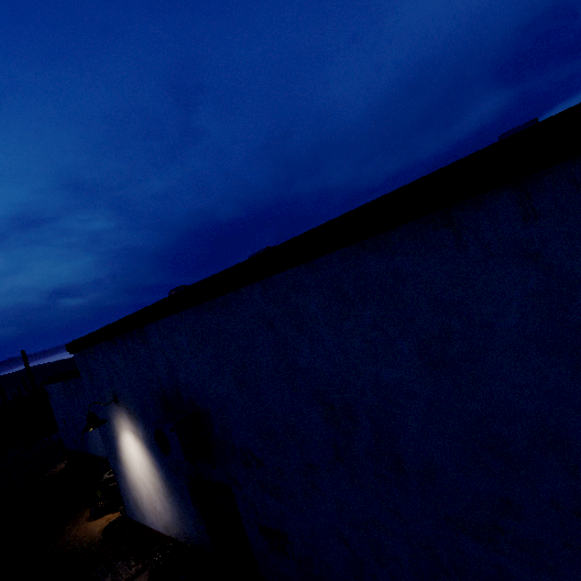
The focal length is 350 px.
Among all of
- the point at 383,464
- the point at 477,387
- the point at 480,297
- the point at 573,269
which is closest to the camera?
the point at 573,269

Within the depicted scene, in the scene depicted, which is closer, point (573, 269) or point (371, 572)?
point (573, 269)

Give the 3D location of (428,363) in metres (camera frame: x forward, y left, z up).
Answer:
(2.87, -1.12, -0.59)

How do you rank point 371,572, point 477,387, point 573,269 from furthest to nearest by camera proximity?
point 371,572 > point 477,387 > point 573,269

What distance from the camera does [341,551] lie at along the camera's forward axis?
4.02m

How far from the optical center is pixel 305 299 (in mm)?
3525

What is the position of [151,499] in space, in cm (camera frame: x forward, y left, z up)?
(721, 280, -419)

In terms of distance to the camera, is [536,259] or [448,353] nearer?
[536,259]

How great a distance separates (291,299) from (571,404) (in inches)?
92.1

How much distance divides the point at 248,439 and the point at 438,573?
7.96 feet

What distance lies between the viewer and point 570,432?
93.2 inches

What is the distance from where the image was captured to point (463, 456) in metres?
2.87

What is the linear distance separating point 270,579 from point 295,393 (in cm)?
316

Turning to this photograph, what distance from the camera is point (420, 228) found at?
2658 millimetres

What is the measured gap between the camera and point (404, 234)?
275 centimetres

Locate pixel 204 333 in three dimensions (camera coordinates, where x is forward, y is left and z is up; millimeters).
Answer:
(4764, 1164, -584)

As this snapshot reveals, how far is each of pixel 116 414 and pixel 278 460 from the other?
4686mm

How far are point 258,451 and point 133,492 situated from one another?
194 inches

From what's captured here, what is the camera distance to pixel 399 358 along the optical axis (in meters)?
3.02

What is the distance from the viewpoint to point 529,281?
231 centimetres

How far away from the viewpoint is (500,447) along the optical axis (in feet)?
8.77

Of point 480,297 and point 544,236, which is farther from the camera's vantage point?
point 480,297

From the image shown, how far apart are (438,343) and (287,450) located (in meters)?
2.37
